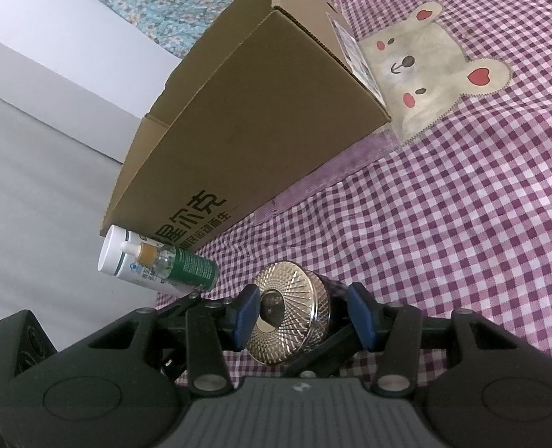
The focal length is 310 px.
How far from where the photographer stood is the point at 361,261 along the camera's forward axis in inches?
7.62

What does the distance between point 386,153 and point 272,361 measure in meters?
0.160

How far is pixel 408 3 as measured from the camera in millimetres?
253

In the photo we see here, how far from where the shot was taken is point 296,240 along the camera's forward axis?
24.9 cm

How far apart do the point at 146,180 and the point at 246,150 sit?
9.5 centimetres

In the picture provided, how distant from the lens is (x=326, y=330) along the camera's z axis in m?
0.127

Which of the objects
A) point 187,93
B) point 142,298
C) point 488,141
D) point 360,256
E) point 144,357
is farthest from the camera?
point 142,298

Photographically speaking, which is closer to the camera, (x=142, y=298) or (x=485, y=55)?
(x=485, y=55)

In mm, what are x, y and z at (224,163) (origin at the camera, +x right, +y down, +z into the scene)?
(-42, -49, 244)

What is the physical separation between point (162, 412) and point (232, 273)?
0.258 meters

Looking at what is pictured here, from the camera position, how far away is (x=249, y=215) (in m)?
0.316

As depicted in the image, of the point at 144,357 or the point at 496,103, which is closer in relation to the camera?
the point at 144,357

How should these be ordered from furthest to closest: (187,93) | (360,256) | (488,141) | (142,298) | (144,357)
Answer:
(142,298)
(187,93)
(360,256)
(488,141)
(144,357)

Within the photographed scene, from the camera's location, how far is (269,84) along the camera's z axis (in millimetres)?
183

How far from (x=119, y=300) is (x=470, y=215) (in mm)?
1325

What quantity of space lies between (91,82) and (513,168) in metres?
1.302

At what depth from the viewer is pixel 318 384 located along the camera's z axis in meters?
0.058

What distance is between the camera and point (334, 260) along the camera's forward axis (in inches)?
8.31

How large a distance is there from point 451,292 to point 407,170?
0.287 feet

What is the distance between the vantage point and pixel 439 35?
205 millimetres

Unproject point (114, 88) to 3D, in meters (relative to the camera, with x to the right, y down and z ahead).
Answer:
(-0.657, -0.542, 1.039)

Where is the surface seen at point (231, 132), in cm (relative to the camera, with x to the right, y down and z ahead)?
(-3.3, -6.6, 21.6)

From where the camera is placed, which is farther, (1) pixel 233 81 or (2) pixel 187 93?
(2) pixel 187 93
